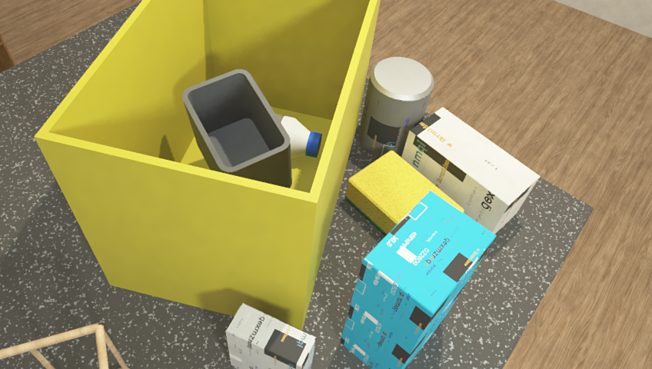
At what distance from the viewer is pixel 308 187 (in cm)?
63.0

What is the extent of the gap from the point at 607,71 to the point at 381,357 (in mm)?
2301

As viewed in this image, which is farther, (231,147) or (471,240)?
(231,147)

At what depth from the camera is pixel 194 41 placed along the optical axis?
592mm

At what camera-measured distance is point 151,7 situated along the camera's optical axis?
1.560 ft

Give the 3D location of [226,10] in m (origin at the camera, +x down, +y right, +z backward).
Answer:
(-0.199, -0.114, -0.606)

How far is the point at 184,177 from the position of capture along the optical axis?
1.185 feet

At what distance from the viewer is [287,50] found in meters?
0.63

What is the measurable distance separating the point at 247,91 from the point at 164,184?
0.726 feet

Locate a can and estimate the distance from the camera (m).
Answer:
(394, 104), 0.593 m

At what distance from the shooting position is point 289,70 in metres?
0.65

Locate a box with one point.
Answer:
[469, 169]

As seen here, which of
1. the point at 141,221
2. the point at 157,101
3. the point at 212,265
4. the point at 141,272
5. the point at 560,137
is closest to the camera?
the point at 141,221

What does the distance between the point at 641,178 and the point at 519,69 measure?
667mm

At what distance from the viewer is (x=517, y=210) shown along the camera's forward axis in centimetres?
62.0

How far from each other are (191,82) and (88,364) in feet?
1.04

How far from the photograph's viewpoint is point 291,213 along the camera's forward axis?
365 mm

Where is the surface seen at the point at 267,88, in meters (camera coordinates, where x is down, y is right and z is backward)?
(-0.124, -0.075, -0.685)

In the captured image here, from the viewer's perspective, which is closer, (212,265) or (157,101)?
(212,265)

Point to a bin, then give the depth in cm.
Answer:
(239, 129), 60.8 cm
